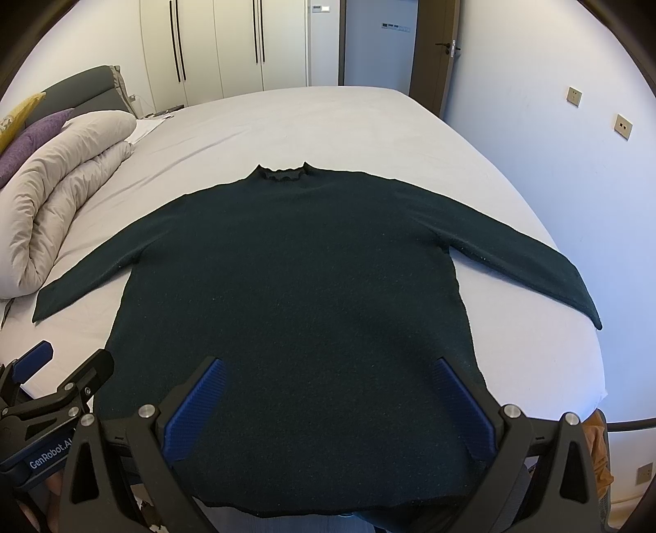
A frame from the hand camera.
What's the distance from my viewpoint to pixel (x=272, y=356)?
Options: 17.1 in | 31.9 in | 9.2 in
9.2 in
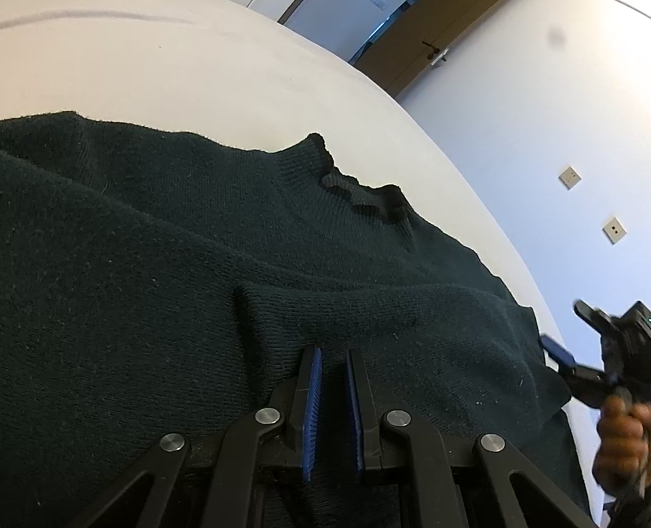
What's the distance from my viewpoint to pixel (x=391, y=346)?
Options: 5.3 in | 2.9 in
5.3 in
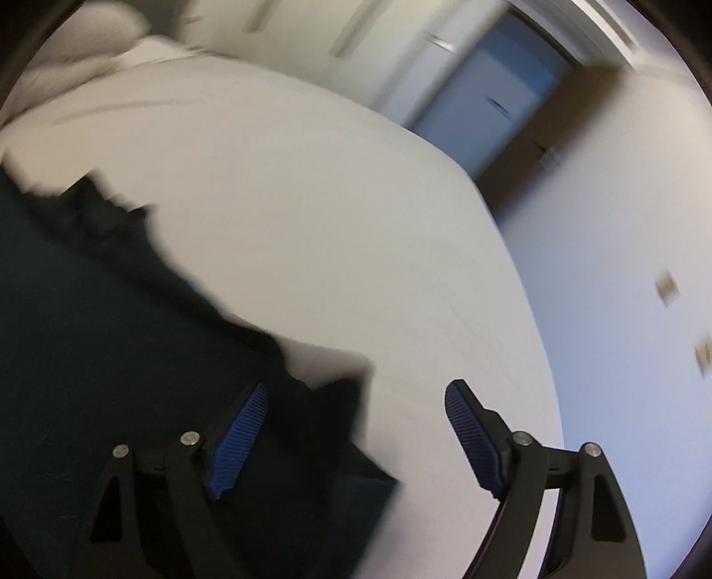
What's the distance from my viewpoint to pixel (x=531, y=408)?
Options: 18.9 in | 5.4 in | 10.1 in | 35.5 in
10.1 in
